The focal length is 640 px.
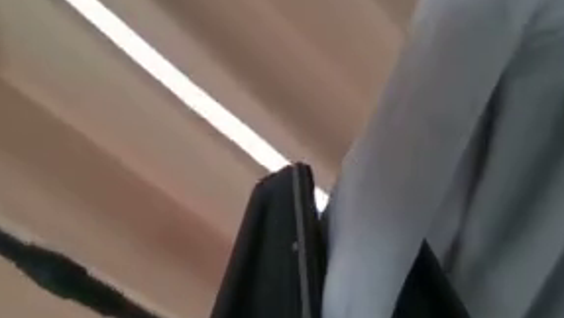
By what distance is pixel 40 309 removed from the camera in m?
0.74

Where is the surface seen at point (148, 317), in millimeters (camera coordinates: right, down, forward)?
(-119, 140, 559)

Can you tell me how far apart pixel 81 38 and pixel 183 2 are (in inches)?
3.80

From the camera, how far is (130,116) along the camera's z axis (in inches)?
25.47

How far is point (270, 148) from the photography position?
2.259ft

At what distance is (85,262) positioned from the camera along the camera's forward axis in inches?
28.21

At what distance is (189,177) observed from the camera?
0.72 metres

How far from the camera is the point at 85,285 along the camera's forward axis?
1.684 ft

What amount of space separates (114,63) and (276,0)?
16.6 centimetres

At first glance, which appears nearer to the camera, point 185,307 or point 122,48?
point 122,48

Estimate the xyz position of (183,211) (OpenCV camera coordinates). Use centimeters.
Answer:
(-11.9, 6.3, 77.5)

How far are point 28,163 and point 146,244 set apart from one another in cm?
17.0

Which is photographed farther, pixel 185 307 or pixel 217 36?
pixel 185 307

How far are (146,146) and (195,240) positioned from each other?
16.6 centimetres

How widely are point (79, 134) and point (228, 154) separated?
15.9 cm

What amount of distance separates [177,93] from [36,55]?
13.3cm

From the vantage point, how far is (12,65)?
1.994 feet

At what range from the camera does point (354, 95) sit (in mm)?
720

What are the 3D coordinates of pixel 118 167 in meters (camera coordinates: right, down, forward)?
(-0.182, 0.010, 0.715)

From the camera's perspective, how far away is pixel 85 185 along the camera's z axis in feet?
2.29
